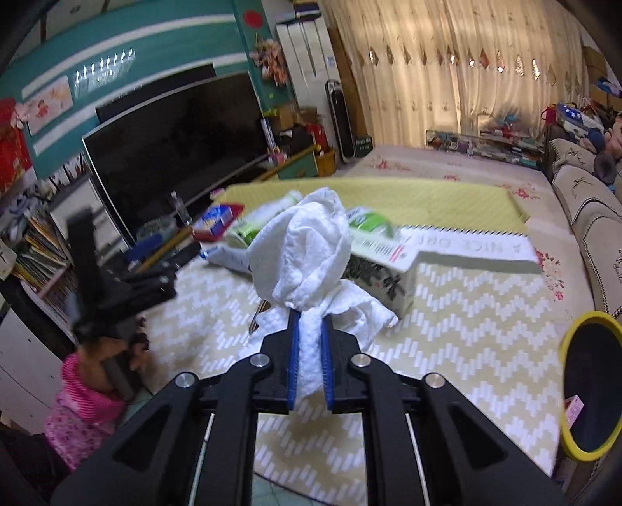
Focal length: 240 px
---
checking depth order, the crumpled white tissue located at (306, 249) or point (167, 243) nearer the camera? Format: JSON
{"value": "crumpled white tissue located at (306, 249)"}
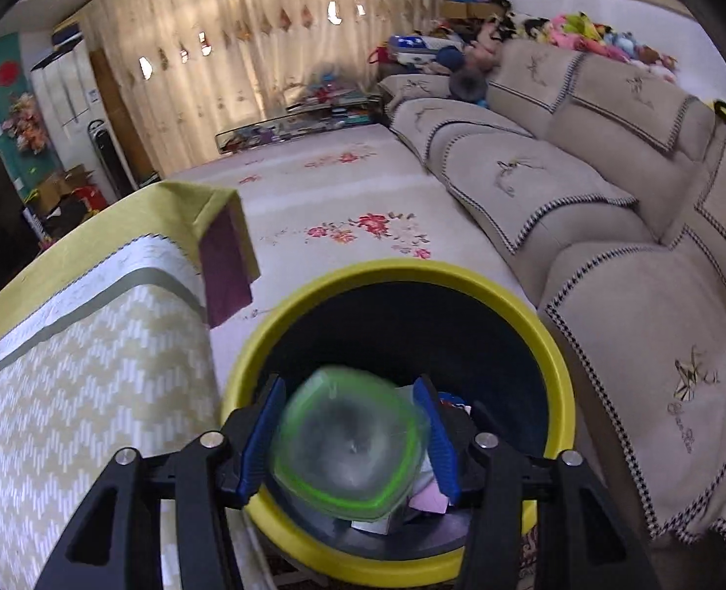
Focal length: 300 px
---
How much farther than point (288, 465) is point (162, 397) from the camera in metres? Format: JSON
{"value_m": 0.060}
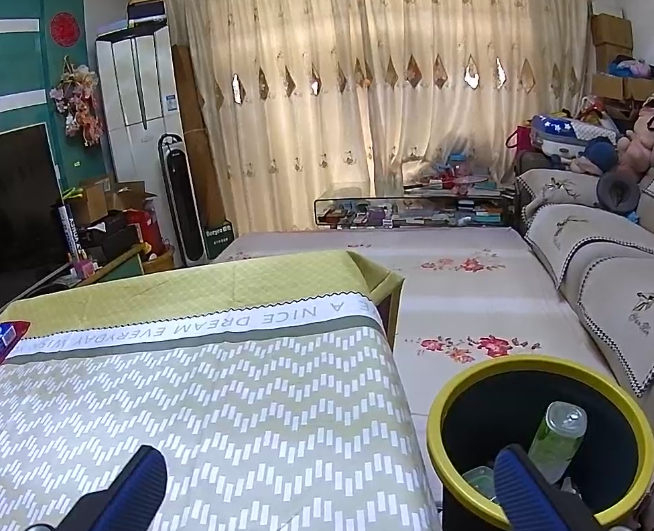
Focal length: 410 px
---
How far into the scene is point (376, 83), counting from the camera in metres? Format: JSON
{"value_m": 2.729}
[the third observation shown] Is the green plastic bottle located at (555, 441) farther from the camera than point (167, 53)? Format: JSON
{"value": false}
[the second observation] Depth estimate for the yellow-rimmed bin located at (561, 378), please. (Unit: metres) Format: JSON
{"value_m": 0.166}
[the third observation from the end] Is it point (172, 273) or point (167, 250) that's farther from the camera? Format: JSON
{"value": "point (167, 250)"}
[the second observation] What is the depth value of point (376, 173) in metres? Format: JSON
{"value_m": 1.441}
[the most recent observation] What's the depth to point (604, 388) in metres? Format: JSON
{"value_m": 0.363}
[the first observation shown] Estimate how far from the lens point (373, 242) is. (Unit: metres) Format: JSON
{"value_m": 0.215}
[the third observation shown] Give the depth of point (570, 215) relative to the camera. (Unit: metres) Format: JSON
{"value_m": 1.605}
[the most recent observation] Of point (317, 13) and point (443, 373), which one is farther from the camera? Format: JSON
{"value": "point (317, 13)"}
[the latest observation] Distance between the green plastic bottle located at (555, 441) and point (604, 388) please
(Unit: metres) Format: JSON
{"value_m": 0.083}
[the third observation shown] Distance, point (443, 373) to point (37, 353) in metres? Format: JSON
{"value_m": 1.057}
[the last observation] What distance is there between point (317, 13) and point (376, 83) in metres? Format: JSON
{"value_m": 0.679}
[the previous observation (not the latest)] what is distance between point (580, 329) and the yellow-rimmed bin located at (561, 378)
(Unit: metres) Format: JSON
{"value_m": 0.499}
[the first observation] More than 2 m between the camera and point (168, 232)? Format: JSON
{"value": false}
